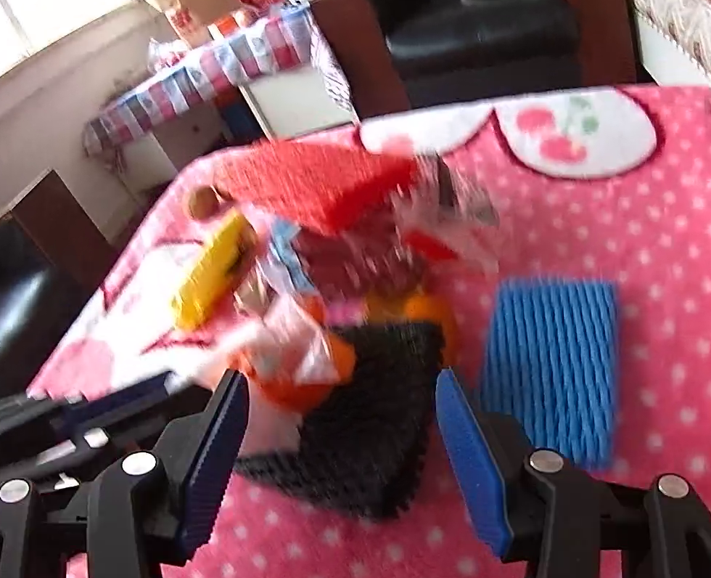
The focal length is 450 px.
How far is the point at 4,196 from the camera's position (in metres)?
1.37

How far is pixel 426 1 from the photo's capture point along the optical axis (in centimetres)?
127.2

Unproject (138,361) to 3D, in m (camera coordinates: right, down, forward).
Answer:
(-0.152, 0.052, 0.287)

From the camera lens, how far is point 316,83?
4.489ft

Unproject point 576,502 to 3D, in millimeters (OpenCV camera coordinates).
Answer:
(39, 38, 66)

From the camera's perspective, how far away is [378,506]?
139mm

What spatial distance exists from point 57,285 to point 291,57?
985 millimetres

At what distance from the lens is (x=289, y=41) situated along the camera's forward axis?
49.16 inches

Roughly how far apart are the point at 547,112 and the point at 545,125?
0.01 meters

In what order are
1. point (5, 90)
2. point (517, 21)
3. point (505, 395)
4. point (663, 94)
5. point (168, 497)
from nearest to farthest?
point (168, 497) → point (505, 395) → point (663, 94) → point (517, 21) → point (5, 90)

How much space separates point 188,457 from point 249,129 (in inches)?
86.57

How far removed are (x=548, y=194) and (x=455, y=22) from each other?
1090mm

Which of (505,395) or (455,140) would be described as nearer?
(505,395)

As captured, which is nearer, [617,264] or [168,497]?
[168,497]

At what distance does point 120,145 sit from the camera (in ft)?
5.74

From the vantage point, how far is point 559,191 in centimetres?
24.0

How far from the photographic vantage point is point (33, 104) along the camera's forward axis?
1.45 meters

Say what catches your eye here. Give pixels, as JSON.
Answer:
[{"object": "blue foam net", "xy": [553, 361]}]
